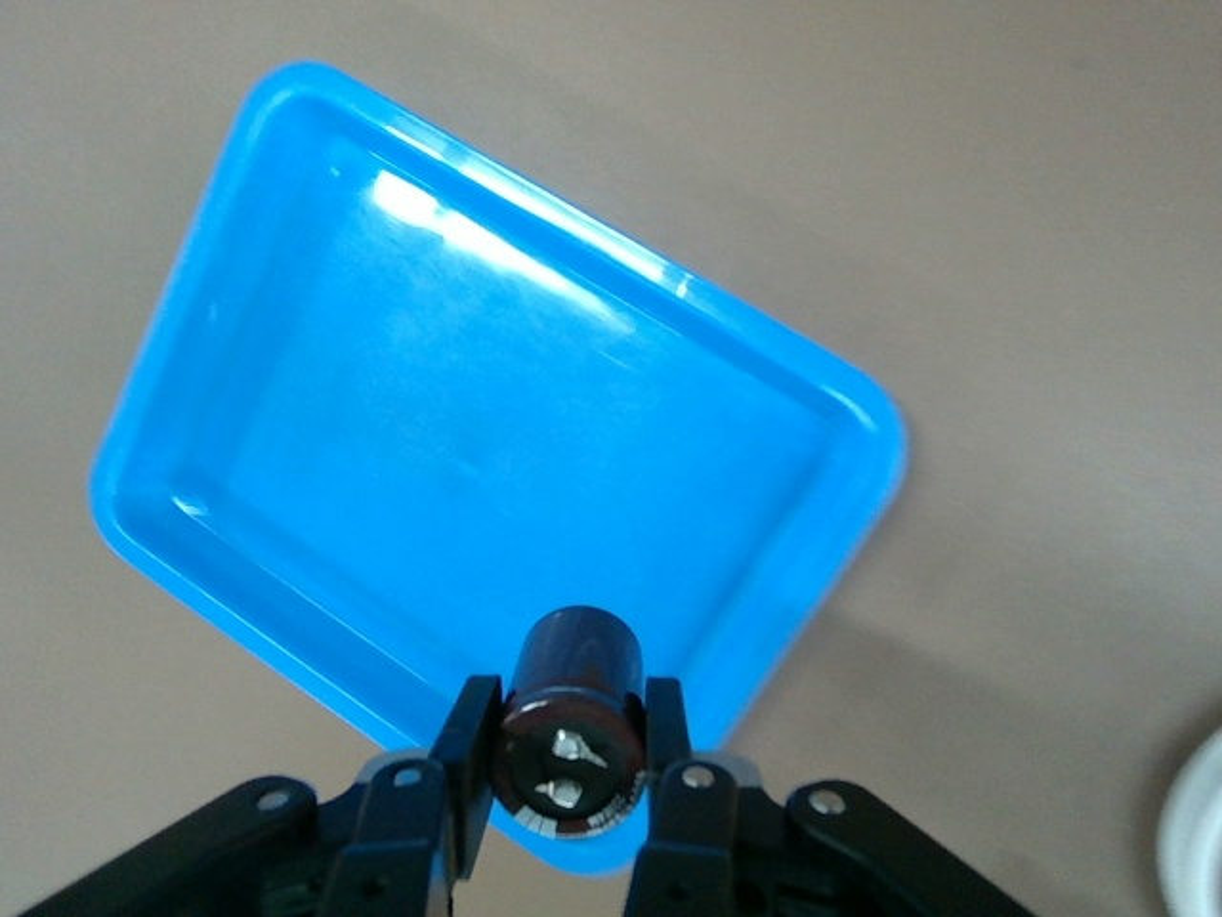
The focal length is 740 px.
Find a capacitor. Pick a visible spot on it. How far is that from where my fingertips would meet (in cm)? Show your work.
Where the fingertips would meet: pixel (570, 746), depth ≈ 16.4 cm
Capacitor: pixel (568, 715), depth ≈ 13.4 cm
Ahead = object depth − fingertip depth = 13.4 − 16.4 = -3.0 cm
Right of the fingertips ≈ 0.1 cm
Down from the fingertips ≈ -1.7 cm
Straight-line distance = √(ahead² + right² + down²) = √((-3.0)² + 0.1² + (-1.7)²) = 3.4 cm
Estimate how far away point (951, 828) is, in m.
0.34
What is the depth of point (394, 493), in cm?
37.2
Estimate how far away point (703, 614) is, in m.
0.35
